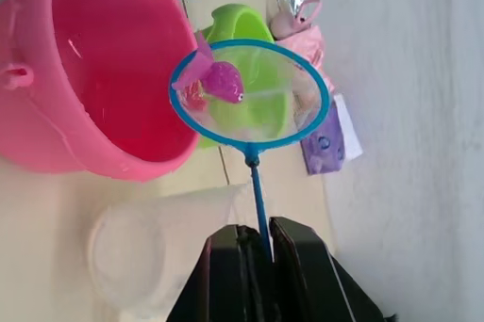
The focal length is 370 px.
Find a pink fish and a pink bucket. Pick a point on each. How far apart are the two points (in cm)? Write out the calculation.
Pink fish: at (220, 79), depth ~ 18.3 cm
Pink bucket: at (63, 72), depth ~ 14.3 cm
Gap across the image ~ 6.0 cm
Depth gap = 18.3 - 14.3 = 4.0 cm
Total distance = sqrt(gap across the image**2 + depth gap**2) = sqrt(6.0**2 + 4.0**2) = 7.2 cm
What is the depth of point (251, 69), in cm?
19.2
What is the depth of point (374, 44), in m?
0.693
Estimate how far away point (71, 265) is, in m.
0.249
